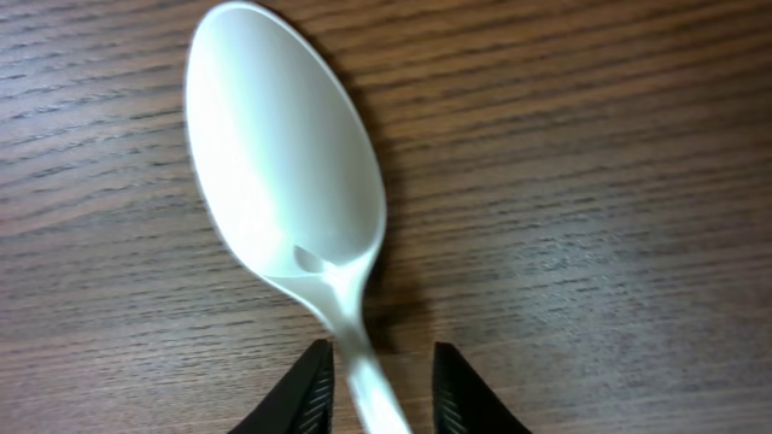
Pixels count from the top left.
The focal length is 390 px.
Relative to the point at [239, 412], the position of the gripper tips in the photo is higher.
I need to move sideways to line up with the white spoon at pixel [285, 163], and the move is 1.9 centimetres to the left.
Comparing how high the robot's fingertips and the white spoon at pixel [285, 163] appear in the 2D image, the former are lower.
